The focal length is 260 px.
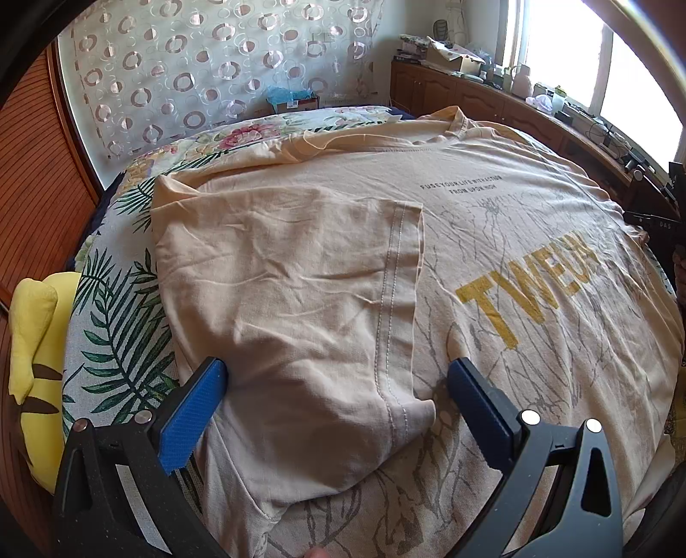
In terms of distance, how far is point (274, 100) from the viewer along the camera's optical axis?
1.377 metres

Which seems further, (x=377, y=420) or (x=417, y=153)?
(x=417, y=153)

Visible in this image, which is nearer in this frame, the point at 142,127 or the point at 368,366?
the point at 368,366

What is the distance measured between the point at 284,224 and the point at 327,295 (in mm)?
56

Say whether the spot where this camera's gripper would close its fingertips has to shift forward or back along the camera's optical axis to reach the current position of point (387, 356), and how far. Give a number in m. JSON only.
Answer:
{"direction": "back", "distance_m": 0.020}

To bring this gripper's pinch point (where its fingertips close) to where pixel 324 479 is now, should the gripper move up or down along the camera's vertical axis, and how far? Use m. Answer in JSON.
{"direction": "down", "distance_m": 0.036}

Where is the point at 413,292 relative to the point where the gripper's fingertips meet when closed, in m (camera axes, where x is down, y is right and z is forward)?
(-0.033, 0.039, 0.000)

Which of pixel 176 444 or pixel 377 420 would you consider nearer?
pixel 176 444

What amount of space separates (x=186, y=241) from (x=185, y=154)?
998 millimetres

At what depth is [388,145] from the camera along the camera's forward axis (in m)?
0.225

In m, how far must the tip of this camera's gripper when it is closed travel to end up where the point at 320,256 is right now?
0.053

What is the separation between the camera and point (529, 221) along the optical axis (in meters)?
0.171

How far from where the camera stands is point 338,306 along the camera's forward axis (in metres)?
0.121

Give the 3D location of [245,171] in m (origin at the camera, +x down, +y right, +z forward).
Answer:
(-0.102, -0.078, 0.205)

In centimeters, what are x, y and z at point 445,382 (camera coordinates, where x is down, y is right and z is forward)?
(4.1, 4.8, 10.4)

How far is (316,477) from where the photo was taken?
8.0cm

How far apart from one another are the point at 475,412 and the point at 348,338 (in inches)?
2.36

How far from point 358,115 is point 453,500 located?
1.330m

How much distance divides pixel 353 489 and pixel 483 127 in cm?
41.4

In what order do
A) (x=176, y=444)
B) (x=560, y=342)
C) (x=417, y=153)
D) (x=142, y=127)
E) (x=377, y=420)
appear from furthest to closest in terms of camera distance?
(x=142, y=127) → (x=417, y=153) → (x=560, y=342) → (x=377, y=420) → (x=176, y=444)

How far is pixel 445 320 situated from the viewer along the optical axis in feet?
0.403

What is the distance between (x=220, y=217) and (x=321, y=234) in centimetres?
6.7

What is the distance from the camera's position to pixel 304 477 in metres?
0.080

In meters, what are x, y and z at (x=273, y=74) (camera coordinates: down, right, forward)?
(-1.440, -0.419, 1.311)

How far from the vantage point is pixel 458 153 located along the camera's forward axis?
229 millimetres

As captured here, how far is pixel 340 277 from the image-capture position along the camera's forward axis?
13.1 centimetres

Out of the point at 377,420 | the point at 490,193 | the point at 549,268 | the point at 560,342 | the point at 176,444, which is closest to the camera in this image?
the point at 176,444
